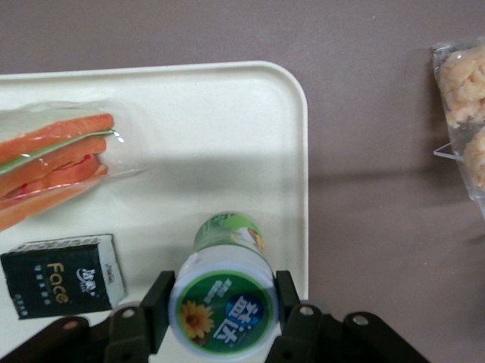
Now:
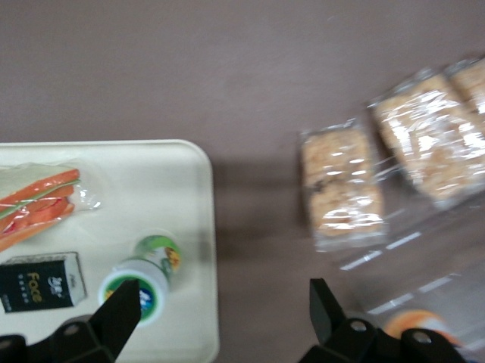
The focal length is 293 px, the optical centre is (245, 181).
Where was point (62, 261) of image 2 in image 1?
[94, 245]
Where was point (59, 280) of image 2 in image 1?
[91, 272]
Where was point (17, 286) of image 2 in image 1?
[33, 282]
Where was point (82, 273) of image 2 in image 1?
[120, 262]
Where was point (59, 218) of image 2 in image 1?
[88, 183]
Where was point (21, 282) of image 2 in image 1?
[39, 276]
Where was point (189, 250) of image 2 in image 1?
[268, 228]
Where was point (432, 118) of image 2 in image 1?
out of view
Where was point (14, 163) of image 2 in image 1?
[22, 108]
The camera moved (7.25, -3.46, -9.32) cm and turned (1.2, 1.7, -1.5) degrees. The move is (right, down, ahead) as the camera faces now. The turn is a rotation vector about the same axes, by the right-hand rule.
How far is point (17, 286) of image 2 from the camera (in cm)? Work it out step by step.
Match in image 1: (33, 282)
Lens distortion: small
With the camera's turn undone = (33, 282) rotated by (-1.2, -1.7, 1.5) degrees = (15, 285)
Parallax in x = 15 - 17 = -2 px, too small to triangulate
Estimated depth ≈ 29.4 cm
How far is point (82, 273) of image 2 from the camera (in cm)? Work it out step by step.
Match in image 1: (120, 262)
Lens distortion: small
With the camera's turn undone = (120, 262) rotated by (-1.2, -1.7, 1.5) degrees = (107, 266)
Parallax in x = 107 - 82 = 25 px
Pixels from centre = 107 - 245 = -138 px
Depth = (focal length · move right - pixels from centre · move ahead) / parallax = (293 · 7.25 - (-138) · (-9.32)) / 25 = (2124.25 - 1286.16) / 25 = 838.09 / 25 = 33.5 cm
